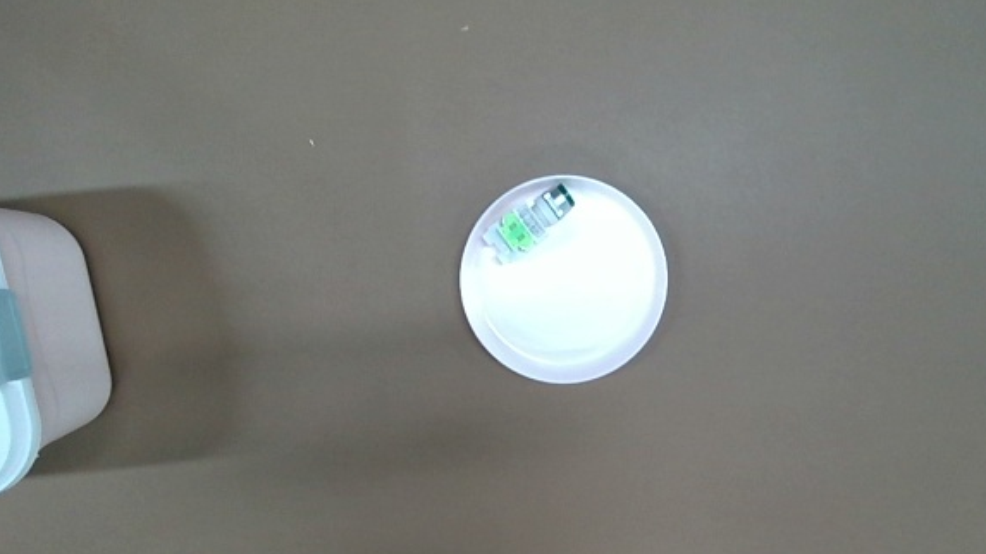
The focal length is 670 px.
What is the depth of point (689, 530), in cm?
65.2
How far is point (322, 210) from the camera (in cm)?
60.0
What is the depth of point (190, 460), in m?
0.641
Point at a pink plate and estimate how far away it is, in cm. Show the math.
Pixel: (579, 307)
Opposite edges: (460, 280), (668, 280)
Size in the image = 668 - 460 = 208 px
Actual size ≈ 18.7 cm
Distance = focal length · actual size / size in the image = 670 · 18.7 / 208 = 60.2 cm
